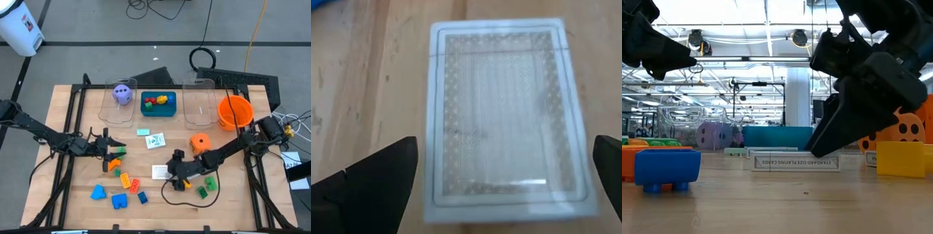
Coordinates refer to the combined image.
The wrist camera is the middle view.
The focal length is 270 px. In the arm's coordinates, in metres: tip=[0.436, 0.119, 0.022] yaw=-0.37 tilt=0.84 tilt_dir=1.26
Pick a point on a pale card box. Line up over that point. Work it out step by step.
Pale card box: at (502, 119)
Where the gripper would land: (504, 145)
Gap right in the image ~ -0.001 m
Gap up in the image ~ 0.010 m
Image right, in the arm's axes = (cos(yaw), sin(yaw)) = (cos(-0.37), sin(-0.37)) = (0.932, -0.362)
Image up, in the arm's axes = (-sin(yaw), cos(yaw)) = (0.362, 0.932)
Move = gap right * image right + gap up * image up = -0.001 * (0.932, -0.362) + 0.010 * (0.362, 0.932) = (0.003, 0.010) m
Goal = tip + move = (0.436, 0.119) + (0.003, 0.010) = (0.439, 0.129) m
Length of the move = sqrt(0.003**2 + 0.010**2) = 0.010 m
Lined up to begin with (within 0.02 m)? 0.010 < 0.02, so yes
